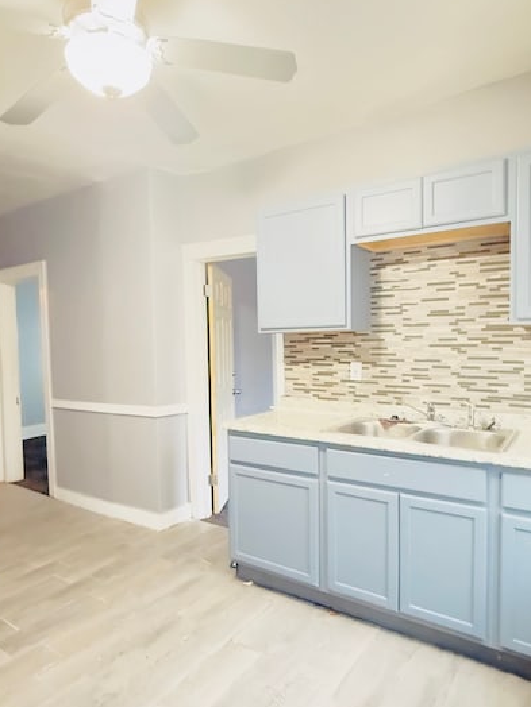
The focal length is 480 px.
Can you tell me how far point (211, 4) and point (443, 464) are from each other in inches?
78.9

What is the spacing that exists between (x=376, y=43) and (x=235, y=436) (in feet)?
6.47

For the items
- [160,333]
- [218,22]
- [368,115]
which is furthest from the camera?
[160,333]

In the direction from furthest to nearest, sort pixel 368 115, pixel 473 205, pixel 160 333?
pixel 160 333, pixel 368 115, pixel 473 205

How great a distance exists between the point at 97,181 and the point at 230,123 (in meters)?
1.43

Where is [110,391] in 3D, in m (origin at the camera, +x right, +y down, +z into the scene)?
(-1.21, 0.30, 3.75)

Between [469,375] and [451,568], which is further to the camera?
[469,375]

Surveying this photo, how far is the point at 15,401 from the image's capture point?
15.9ft

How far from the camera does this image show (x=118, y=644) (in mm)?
2181

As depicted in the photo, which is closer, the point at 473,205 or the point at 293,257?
the point at 473,205

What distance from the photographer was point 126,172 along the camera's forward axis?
3.51 meters

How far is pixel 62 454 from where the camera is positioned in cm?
415

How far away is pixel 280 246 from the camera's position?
2.82 meters

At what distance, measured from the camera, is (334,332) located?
3.02 meters

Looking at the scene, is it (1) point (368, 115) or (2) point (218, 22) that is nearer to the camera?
(2) point (218, 22)

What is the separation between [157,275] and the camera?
11.4 feet

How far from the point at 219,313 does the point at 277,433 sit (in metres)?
1.67

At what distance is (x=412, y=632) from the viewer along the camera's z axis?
7.18 feet

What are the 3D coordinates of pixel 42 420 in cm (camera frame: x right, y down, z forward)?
(-313, 95, 678)

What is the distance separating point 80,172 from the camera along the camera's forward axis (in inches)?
137

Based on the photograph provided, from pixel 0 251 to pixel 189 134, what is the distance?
3337 mm

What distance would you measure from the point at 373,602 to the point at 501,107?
2475 millimetres

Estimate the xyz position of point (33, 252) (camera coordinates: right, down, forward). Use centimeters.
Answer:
(-204, -88, 426)
